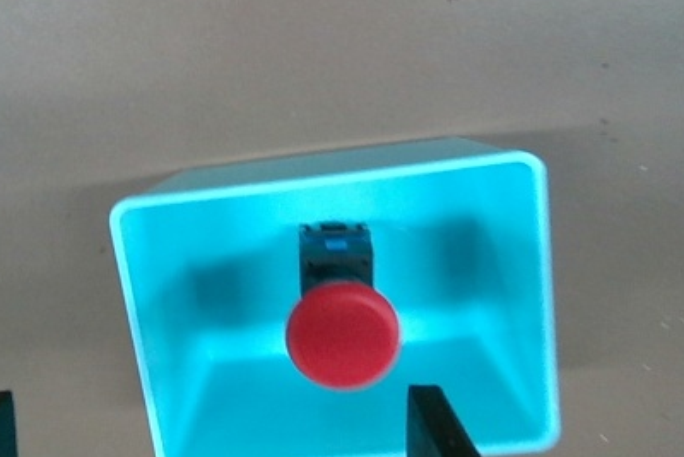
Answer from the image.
- L/R of the red button at pixel (342, 334) w.r.t. gripper: right
- TCP to the red button at pixel (342, 334) along tool axis: 5.3 centimetres
